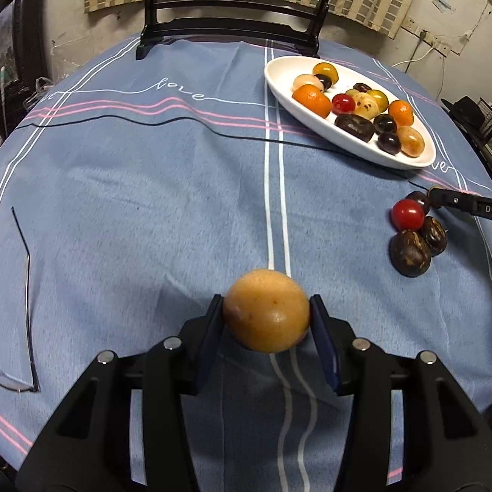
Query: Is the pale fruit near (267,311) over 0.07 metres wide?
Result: nope
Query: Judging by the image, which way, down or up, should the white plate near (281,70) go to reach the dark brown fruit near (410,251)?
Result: down
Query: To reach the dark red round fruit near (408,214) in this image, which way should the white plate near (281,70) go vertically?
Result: down
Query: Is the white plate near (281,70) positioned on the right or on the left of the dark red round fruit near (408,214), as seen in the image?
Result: left
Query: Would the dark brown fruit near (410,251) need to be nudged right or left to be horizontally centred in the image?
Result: left
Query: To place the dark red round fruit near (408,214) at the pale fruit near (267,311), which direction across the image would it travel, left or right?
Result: left
